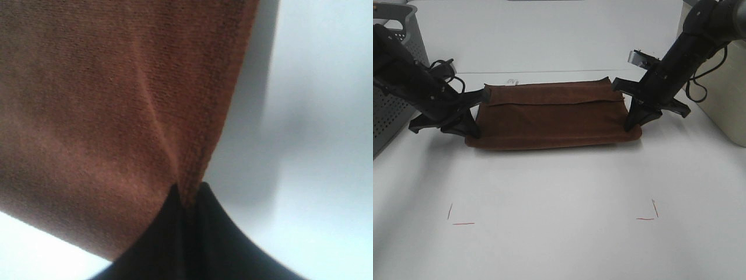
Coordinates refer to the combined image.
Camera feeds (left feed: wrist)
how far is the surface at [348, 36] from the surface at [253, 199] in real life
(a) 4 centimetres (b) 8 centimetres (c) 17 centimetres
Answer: (b)
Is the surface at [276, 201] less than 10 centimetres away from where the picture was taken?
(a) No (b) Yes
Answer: (a)
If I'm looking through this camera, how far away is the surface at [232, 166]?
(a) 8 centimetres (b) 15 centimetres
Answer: (b)
